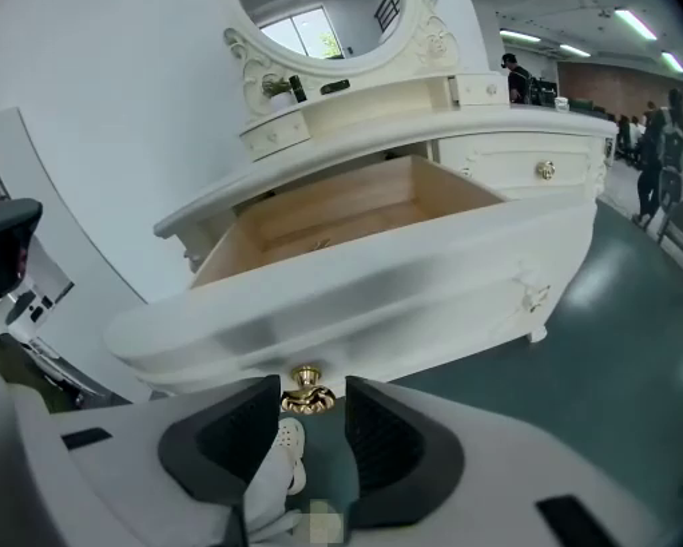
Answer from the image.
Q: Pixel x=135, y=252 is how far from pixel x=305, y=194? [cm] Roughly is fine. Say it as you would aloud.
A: one hundred five centimetres
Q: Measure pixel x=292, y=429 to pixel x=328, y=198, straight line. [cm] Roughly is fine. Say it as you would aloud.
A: seventy-four centimetres
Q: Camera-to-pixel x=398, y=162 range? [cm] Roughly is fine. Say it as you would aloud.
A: thirty-one centimetres
